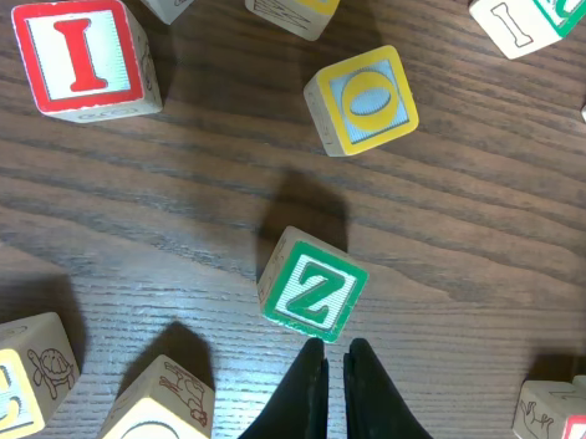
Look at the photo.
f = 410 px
Point (223, 353) appears at a camera distance of 6.8 in.
The photo places point (462, 141) at a depth of 6.8 in.
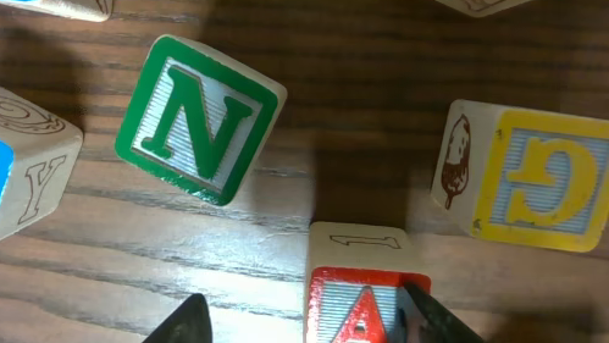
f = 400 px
Point (459, 142) appears at a camera distance of 4.1 in.
The photo places point (542, 289) at a depth of 5.0 in.
